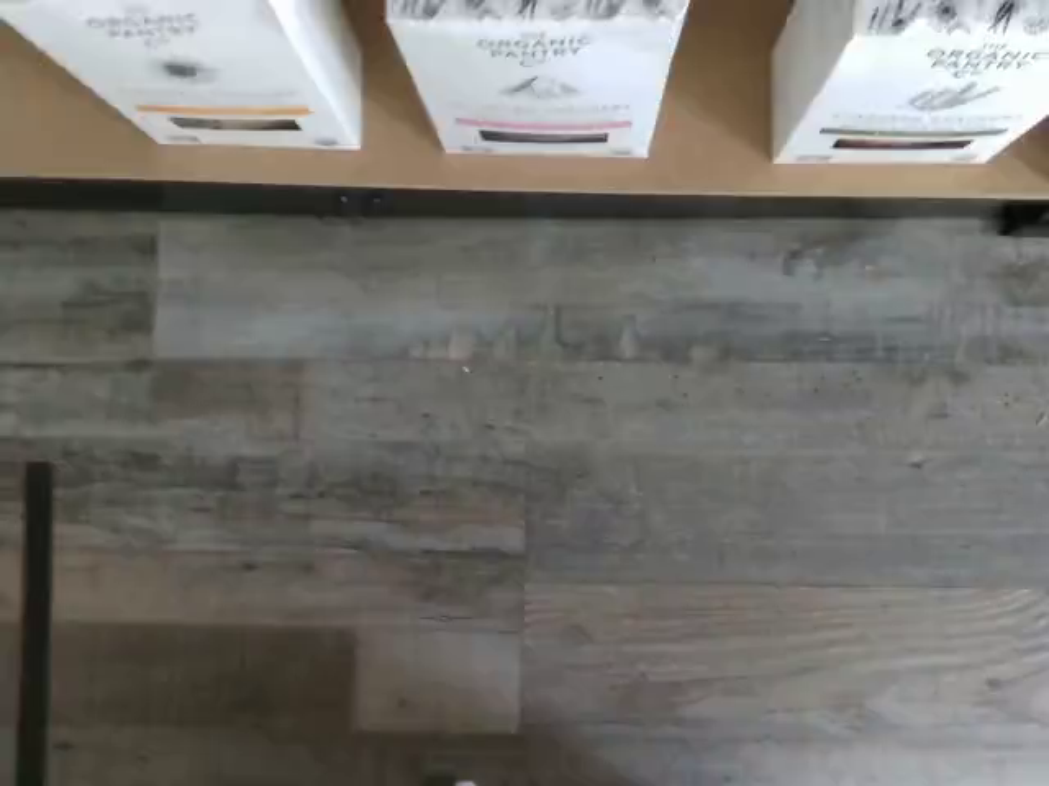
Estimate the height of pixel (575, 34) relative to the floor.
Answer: Around 24.1cm.
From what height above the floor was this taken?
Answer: Around 64.1cm.
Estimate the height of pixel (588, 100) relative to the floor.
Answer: Around 16.8cm.
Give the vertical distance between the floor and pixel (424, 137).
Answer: Around 7.1cm.
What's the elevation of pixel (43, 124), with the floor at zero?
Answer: Around 7.3cm.
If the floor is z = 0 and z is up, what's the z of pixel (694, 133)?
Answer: Around 7.1cm.
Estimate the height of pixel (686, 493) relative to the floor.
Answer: Around 0.0cm.
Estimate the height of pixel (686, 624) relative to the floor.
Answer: Around 0.0cm.
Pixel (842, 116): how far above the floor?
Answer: Around 15.7cm.
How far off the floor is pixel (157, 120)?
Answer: Around 11.7cm.
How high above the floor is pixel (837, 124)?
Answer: Around 14.6cm.
